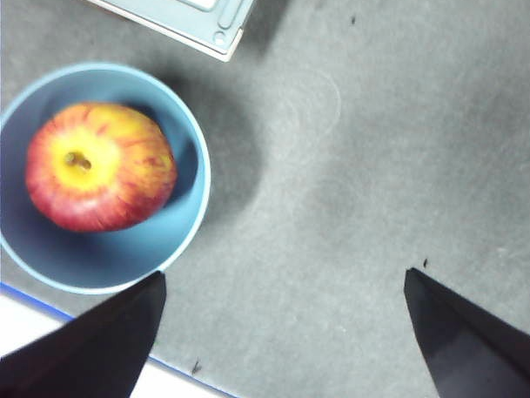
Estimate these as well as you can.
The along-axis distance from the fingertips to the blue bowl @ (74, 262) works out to 4 in.
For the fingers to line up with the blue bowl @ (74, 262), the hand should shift 5 in to the left.
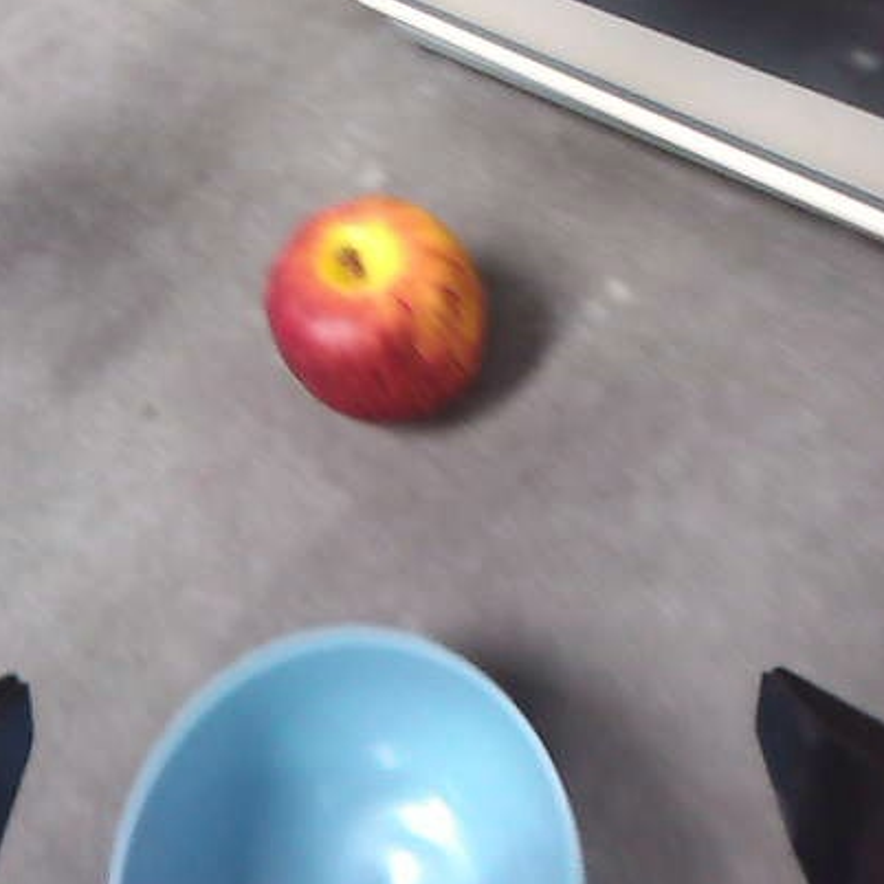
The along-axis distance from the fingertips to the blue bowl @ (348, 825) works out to 5 in.
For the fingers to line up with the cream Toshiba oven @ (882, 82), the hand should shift 5 in to the right.
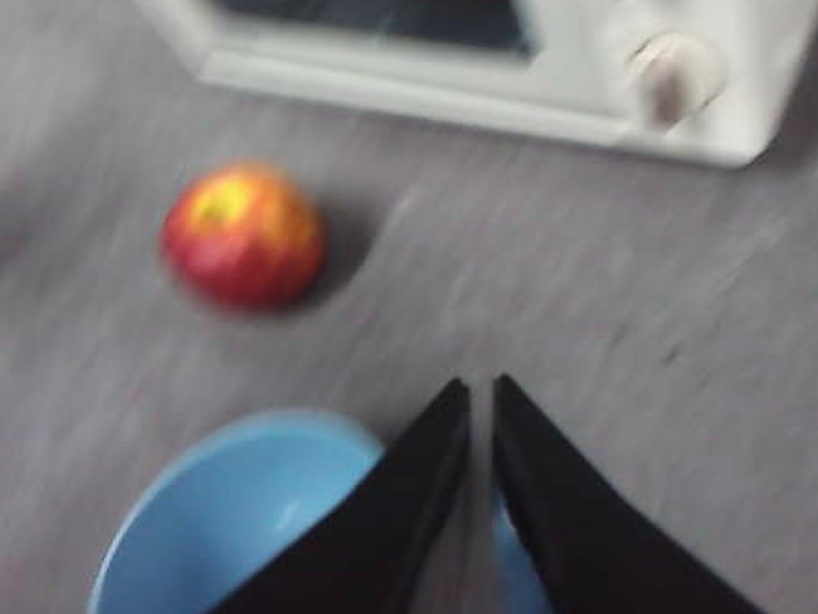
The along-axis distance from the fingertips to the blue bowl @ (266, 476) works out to 6 in.
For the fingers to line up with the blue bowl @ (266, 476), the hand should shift 3 in to the left.
